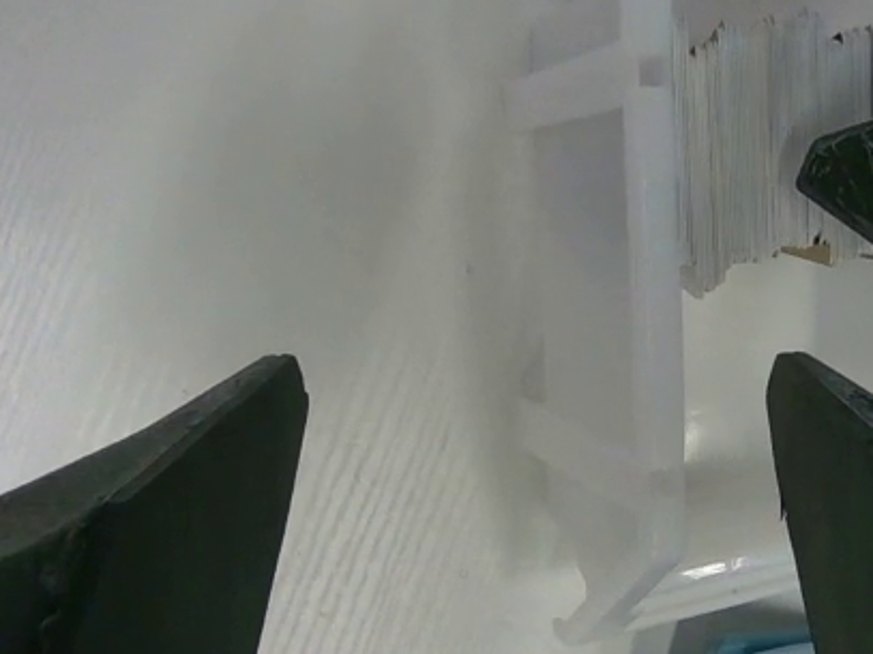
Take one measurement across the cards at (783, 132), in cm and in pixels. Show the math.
Actual span: about 5.4 cm
Edge pixels: (778, 15), (789, 252)
Span in pixels = sqrt((789 - 778)^2 + (252 - 15)^2) = 237 px
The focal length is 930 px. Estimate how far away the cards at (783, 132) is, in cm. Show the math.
Distance from the camera = focal length * actual span / span in pixels = 930 * 5.4 / 237 = 21.2 cm
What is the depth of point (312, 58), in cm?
24.2
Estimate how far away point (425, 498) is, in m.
0.259
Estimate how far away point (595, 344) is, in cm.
22.7
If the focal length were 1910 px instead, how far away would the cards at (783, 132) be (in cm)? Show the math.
Distance from the camera = focal length * actual span / span in pixels = 1910 * 5.4 / 237 = 43.5 cm
